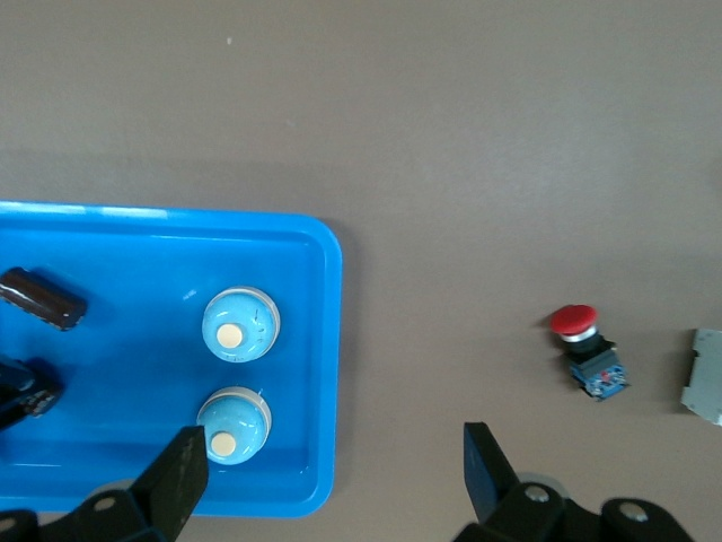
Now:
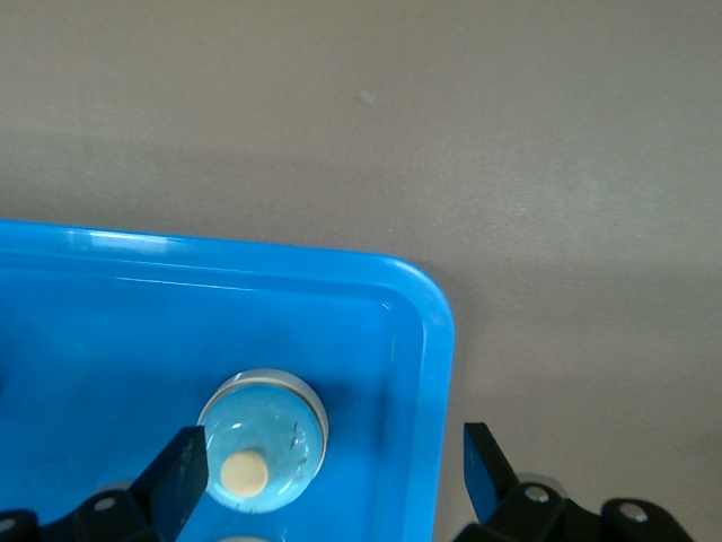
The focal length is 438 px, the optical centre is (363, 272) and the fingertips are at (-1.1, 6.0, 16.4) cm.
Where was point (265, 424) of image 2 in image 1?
[241, 311]
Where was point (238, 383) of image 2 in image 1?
[226, 293]
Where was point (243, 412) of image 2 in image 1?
[228, 306]
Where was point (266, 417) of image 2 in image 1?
[241, 308]
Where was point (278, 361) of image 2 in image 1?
[247, 281]
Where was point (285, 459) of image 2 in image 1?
[252, 328]
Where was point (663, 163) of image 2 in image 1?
[471, 153]
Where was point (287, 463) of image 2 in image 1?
[252, 330]
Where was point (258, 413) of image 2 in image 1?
[237, 307]
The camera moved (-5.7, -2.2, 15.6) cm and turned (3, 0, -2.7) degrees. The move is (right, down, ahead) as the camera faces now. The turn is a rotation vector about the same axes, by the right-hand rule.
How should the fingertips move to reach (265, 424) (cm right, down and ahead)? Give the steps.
In image 1: (241, 311)
Lens distortion: small
Without the rotation = (241, 311) rotated by (-3, 0, 2.7) degrees = (238, 328)
Parallax in y = 328 - 424 = -96 px
Pixels from centre = 328 - 272 = 56 px
Depth = (focal length × move down - pixels from centre × move ahead) / parallax = (438 × (-2.2) - 56 × 15.6) / (-96) = (-963.6 - 873.6) / (-96) = -1837.2 / (-96) = 19.1 cm
Right of the camera = (x - centre x) × depth / focal length = (265 - 363) × 19.1 / 438 = -4.3 cm
Down from the camera = (y - centre y) × depth / focal length = (424 - 272) × 19.1 / 438 = 6.6 cm
From the fingertips = (right, down, depth) - fingertips = (-4.3, 6.6, 19.1) - (-1.1, 6.0, 16.4) = (-3.2, 0.6, 2.7) cm
Between the fingers? no
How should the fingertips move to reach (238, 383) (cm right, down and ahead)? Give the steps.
In image 1: (226, 293)
Lens distortion: small
Without the rotation = (226, 293) rotated by (-3, 0, 2.7) degrees = (224, 310)
Parallax in y = 310 - 383 = -73 px
Pixels from centre = 310 - 272 = 38 px
Depth = (focal length × move down - pixels from centre × move ahead) / parallax = (438 × (-2.2) - 38 × 15.6) / (-73) = (-963.6 - 592.8) / (-73) = -1556.4 / (-73) = 21.3 cm
Right of the camera = (x - centre x) × depth / focal length = (238 - 363) × 21.3 / 438 = -6.1 cm
Down from the camera = (y - centre y) × depth / focal length = (383 - 272) × 21.3 / 438 = 5.4 cm
From the fingertips = (right, down, depth) - fingertips = (-6.1, 5.4, 21.3) - (-1.1, 6.0, 16.4) = (-5.0, -0.6, 4.9) cm
Between the fingers? no
